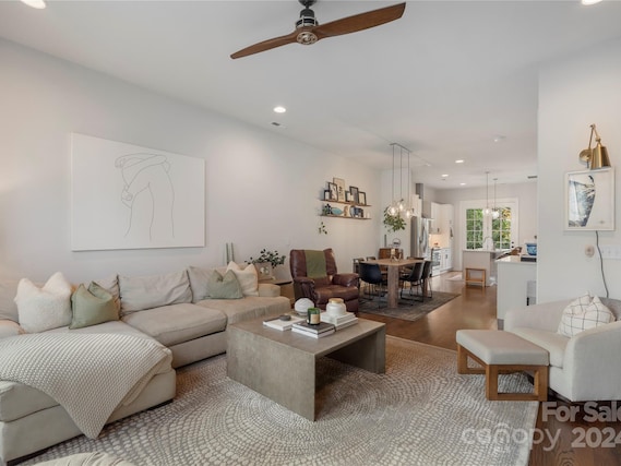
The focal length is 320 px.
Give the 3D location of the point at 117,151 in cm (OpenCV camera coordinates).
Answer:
(-205, -87, 340)

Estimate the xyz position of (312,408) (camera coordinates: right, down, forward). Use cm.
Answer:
(1, 115, 211)

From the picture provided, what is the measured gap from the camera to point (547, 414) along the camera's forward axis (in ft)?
7.47

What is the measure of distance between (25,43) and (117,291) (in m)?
2.35

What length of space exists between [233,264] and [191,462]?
2.57m

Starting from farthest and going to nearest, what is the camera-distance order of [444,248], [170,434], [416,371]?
[444,248]
[416,371]
[170,434]

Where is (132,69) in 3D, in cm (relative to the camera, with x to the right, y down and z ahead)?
(-178, -164, 321)

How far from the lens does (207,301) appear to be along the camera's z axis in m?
3.62

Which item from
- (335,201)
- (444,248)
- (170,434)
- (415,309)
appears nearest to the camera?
(170,434)

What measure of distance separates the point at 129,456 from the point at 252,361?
95 centimetres

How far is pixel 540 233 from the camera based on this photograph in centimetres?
312

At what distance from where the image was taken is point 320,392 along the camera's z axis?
2532mm

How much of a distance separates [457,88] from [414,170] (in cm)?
441

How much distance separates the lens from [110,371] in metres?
1.97

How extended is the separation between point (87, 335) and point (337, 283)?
11.6 ft

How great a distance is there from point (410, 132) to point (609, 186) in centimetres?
281

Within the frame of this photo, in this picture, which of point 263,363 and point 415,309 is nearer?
point 263,363

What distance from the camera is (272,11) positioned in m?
2.37

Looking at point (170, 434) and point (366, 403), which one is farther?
point (366, 403)

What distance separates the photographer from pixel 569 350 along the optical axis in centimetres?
228

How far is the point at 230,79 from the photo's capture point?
3.42m

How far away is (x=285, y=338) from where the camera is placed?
2.42m

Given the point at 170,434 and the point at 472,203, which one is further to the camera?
the point at 472,203
